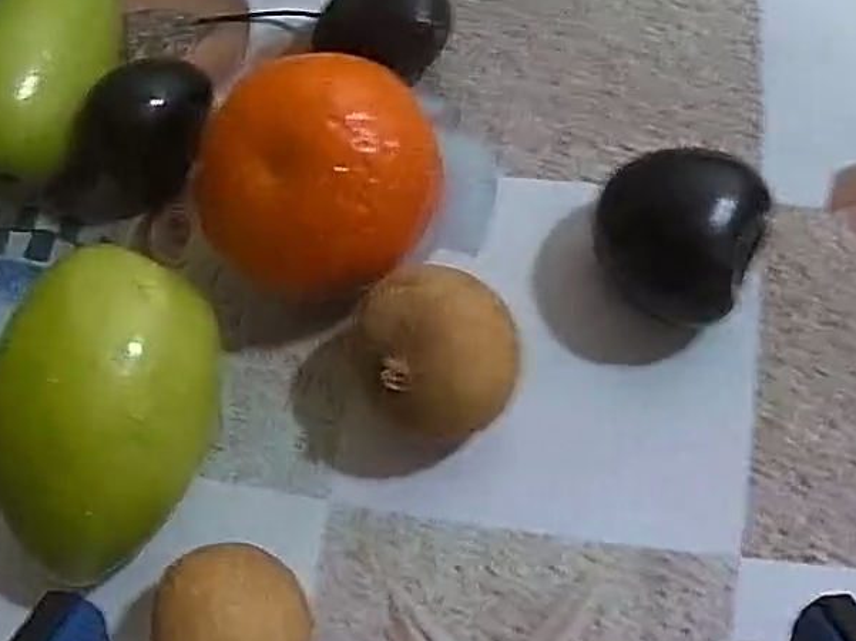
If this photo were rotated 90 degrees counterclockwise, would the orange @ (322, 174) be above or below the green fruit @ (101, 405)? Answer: above
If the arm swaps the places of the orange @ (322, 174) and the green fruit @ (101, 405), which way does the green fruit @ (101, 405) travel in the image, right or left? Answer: right
